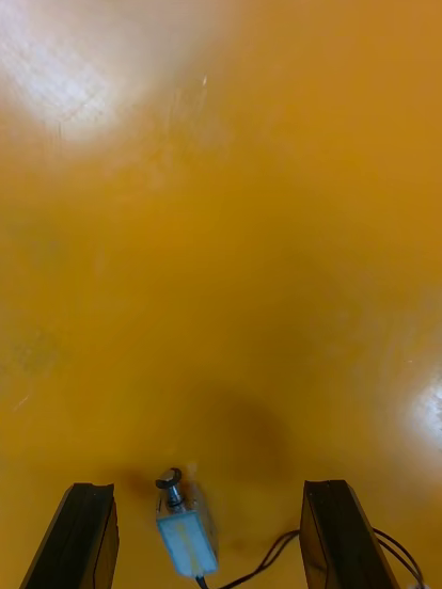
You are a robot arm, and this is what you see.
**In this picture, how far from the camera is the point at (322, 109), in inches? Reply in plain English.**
The estimated depth of the point at (322, 109) from the camera is 3.5 in.

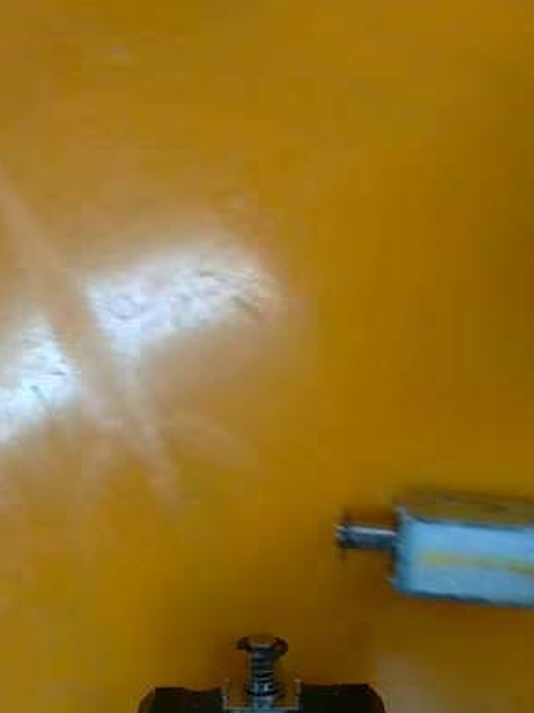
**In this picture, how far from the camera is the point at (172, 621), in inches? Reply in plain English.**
The estimated depth of the point at (172, 621) from the camera is 4.3 in.

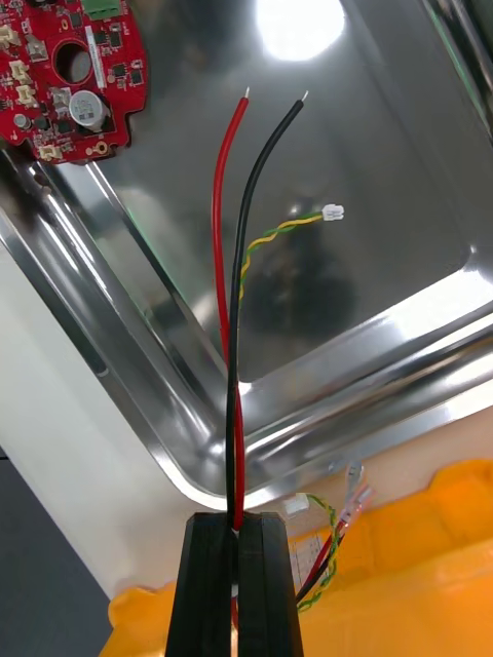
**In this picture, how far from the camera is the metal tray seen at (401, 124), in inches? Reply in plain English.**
The estimated depth of the metal tray seen at (401, 124) from the camera is 7.6 in.

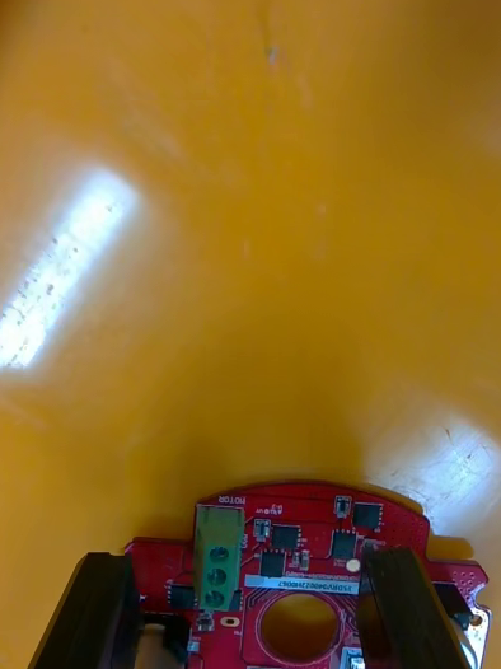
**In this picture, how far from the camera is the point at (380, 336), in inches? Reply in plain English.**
The estimated depth of the point at (380, 336) from the camera is 4.1 in.

